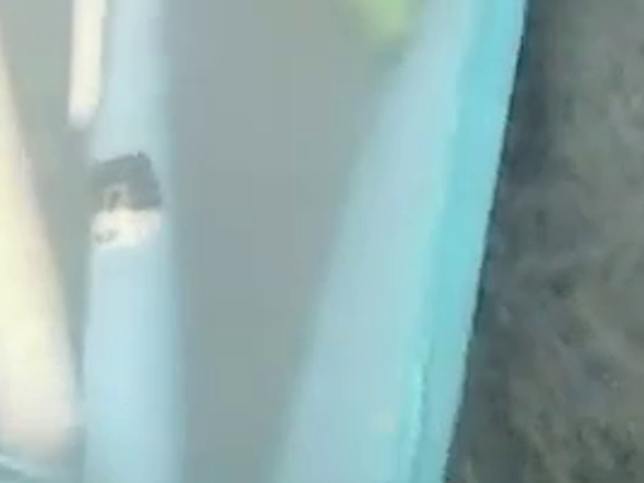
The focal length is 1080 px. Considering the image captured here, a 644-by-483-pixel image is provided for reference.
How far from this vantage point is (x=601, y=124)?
0.737ft

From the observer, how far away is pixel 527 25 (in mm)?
224

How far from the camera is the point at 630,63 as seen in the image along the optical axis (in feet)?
0.746

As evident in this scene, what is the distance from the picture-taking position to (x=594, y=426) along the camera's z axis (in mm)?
219

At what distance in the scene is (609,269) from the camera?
0.222 metres

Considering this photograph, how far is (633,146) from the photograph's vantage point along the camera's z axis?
22.5cm

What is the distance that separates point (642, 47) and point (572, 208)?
0.035 meters

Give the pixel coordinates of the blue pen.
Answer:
(129, 269)

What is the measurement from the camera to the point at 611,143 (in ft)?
0.737

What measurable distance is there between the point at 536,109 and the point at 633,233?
0.031m

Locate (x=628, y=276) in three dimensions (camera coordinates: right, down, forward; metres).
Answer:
(0.060, 0.007, 0.222)

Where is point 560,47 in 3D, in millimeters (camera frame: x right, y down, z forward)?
(46, -37, 225)

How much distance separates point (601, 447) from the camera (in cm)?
21.8
